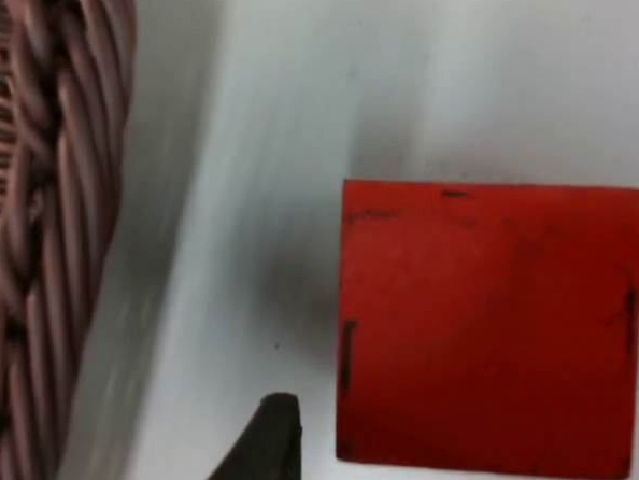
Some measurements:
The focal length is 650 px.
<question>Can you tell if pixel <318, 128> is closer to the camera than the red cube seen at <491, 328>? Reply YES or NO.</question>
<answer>NO</answer>
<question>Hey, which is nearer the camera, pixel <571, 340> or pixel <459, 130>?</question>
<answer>pixel <571, 340></answer>
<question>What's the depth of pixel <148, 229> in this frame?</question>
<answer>0.17 m</answer>
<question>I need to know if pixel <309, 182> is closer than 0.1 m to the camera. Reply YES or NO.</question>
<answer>NO</answer>
